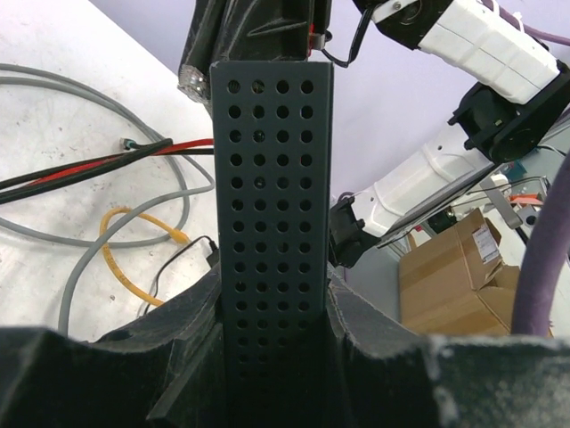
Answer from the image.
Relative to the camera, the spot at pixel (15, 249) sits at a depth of 35.1 cm.
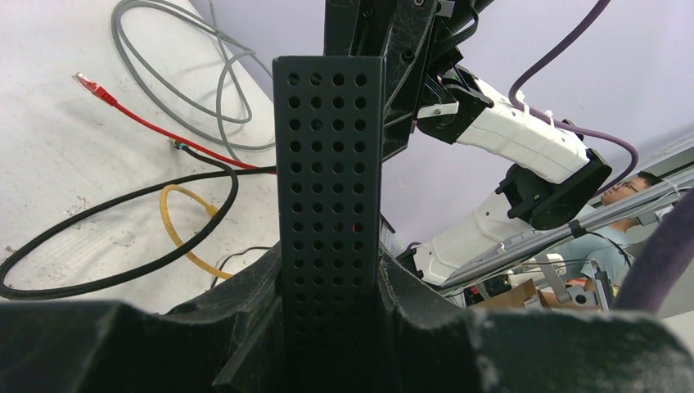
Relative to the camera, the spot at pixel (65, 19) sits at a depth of 45.7 cm.
